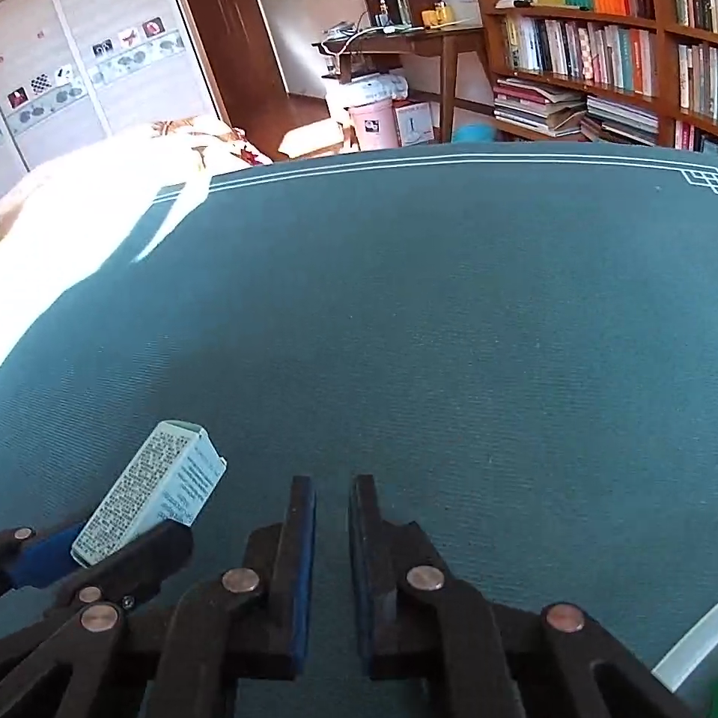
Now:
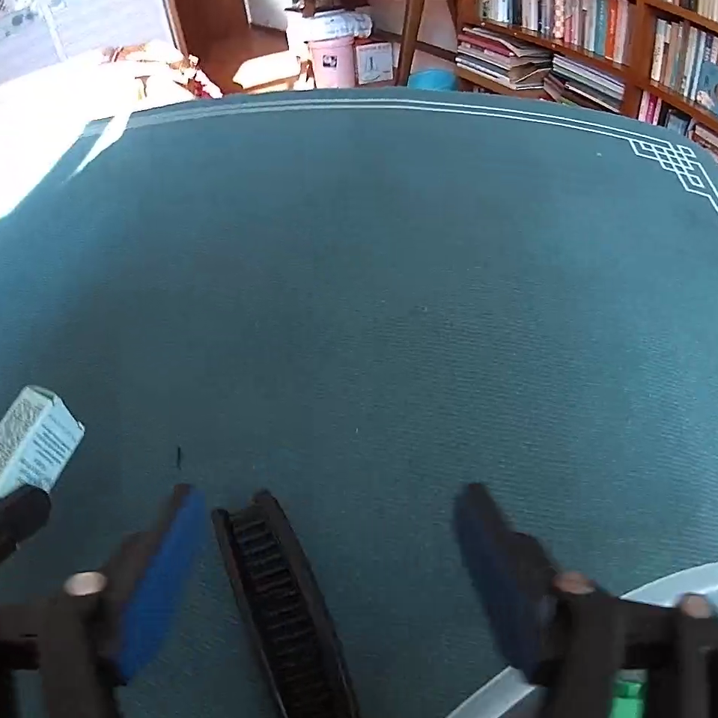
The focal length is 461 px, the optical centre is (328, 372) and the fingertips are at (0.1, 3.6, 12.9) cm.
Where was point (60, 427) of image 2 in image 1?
[204, 460]
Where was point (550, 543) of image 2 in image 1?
[668, 538]
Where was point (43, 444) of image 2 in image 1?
[187, 478]
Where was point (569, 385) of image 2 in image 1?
[661, 397]
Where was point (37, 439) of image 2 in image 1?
[182, 472]
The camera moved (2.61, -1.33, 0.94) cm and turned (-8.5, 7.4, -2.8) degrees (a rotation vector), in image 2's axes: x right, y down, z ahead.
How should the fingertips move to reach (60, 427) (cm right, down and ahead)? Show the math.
In image 1: (204, 460)
Lens distortion: too large to triangulate
Depth by eye ≈ 15.5 cm
Right of the camera ≈ -10.3 cm
Down from the camera ≈ 2.1 cm
From the fingertips = (right, down, depth) - fingertips = (-10.3, 2.1, 15.5) - (0.1, 3.6, 12.9) = (-10.4, -1.5, 2.6) cm
If I closed now, would that point be between the fingertips? no
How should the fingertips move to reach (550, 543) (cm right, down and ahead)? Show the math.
In image 1: (668, 538)
Lens distortion: too large to triangulate
Depth by eye ≈ 14.3 cm
Right of the camera ≈ 7.9 cm
Down from the camera ≈ 6.1 cm
From the fingertips = (right, down, depth) - fingertips = (7.9, 6.1, 14.3) - (0.1, 3.6, 12.9) = (7.8, 2.5, 1.4) cm
If I closed now, would that point be between the fingertips? no
